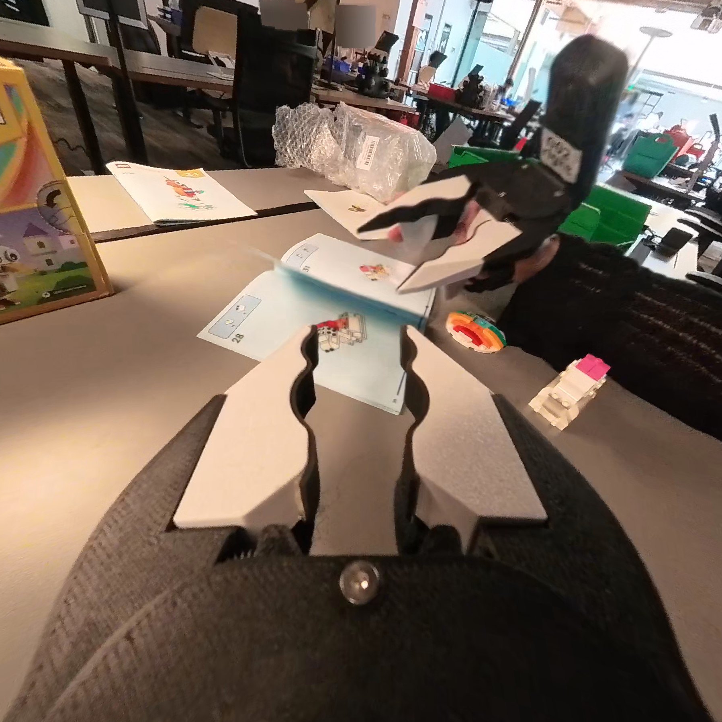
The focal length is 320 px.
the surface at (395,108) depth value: 2.86 metres
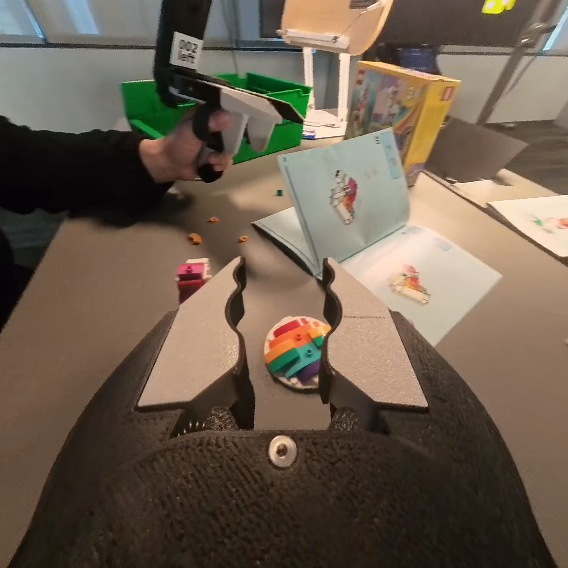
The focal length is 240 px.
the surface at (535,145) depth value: 2.96 metres
